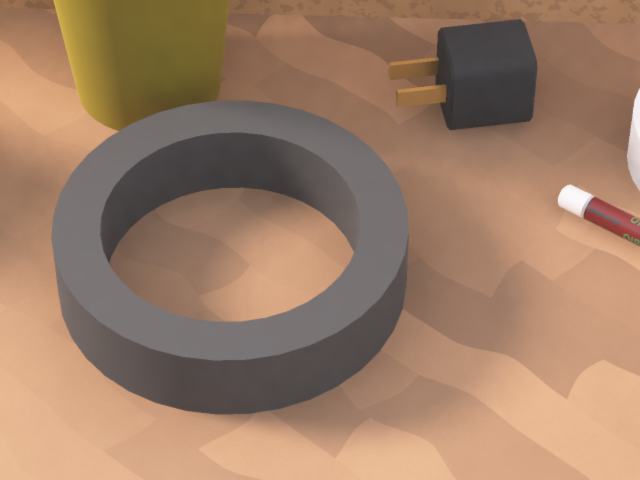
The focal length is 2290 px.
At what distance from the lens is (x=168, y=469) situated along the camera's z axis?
0.638 meters

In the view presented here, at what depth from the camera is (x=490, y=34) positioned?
719 mm

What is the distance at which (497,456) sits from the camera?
0.641m

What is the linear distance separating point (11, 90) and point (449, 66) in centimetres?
14.4

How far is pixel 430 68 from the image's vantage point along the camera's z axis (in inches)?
28.69

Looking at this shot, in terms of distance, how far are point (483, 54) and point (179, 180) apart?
4.03 inches

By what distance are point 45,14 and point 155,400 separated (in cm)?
17.3

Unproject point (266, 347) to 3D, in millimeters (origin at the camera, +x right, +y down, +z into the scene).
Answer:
(-15, 30, 637)

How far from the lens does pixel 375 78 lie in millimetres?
746

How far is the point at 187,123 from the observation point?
2.288 ft

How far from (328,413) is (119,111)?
0.431ft

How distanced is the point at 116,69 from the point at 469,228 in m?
0.119

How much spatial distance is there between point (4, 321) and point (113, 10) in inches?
3.86

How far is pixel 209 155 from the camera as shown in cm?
70.1

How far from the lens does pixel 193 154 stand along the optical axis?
69.9cm

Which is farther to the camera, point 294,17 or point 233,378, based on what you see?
point 294,17

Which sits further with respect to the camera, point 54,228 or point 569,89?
point 569,89

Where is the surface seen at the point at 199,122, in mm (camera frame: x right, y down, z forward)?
(-37, -36, 698)

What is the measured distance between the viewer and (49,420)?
0.650 m

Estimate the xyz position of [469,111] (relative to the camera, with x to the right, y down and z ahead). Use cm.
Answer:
(4.7, -4.0, 72.1)

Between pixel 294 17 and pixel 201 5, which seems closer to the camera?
pixel 201 5

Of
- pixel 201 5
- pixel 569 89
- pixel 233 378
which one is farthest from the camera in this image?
pixel 569 89

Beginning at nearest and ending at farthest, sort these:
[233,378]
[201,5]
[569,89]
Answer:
[233,378], [201,5], [569,89]
